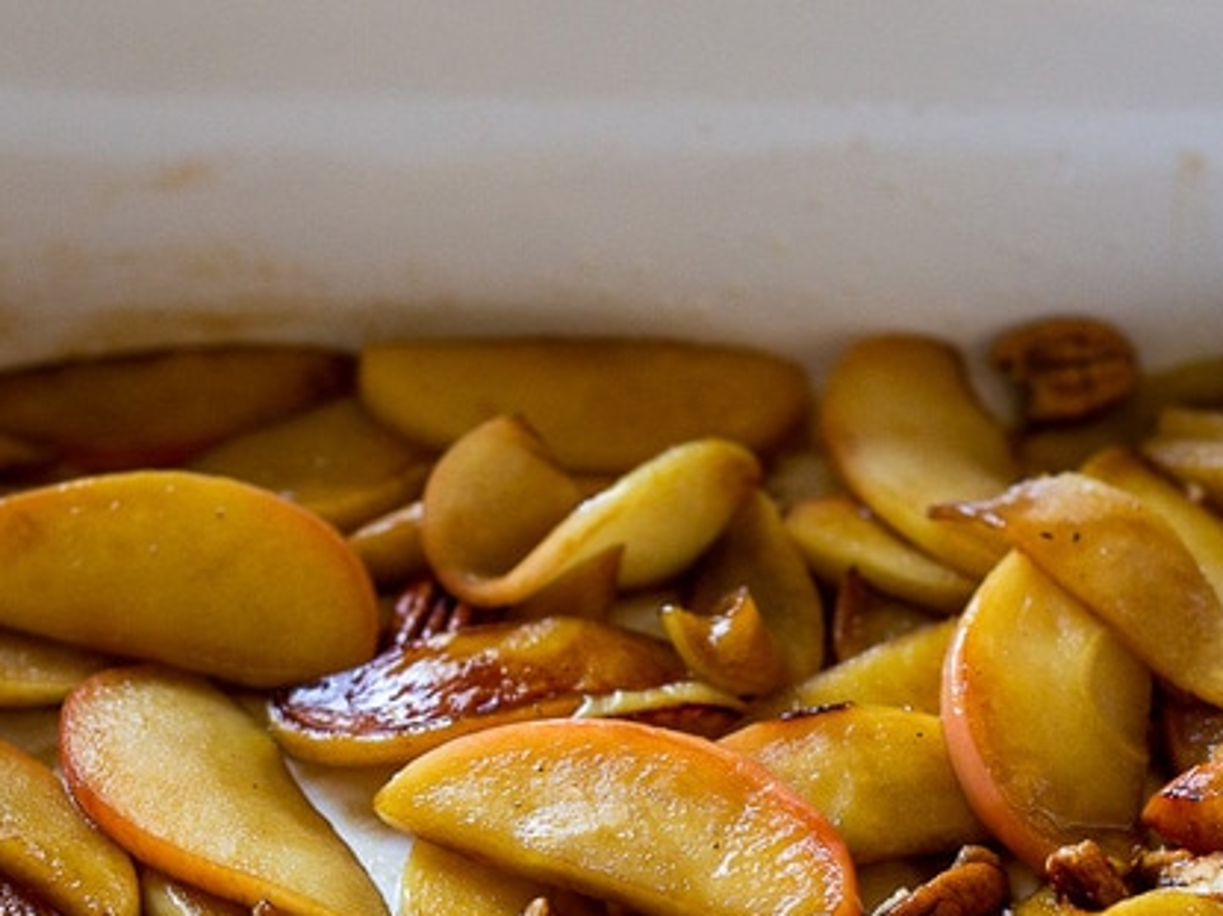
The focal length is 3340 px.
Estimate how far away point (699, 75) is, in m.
0.516
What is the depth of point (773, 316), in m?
0.536
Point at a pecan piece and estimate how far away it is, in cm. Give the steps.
Position in the image: (1068, 366)
Edge pixels: (991, 363), (1139, 372)
Apparent size = sqrt((1139 - 991)^2 + (372 - 363)^2) = 148 px
Actual size ≈ 2.3 cm
Depth = focal length * actual size / apparent size = 3340 * 2.3 / 148 = 51.9 cm
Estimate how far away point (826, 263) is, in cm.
53.1
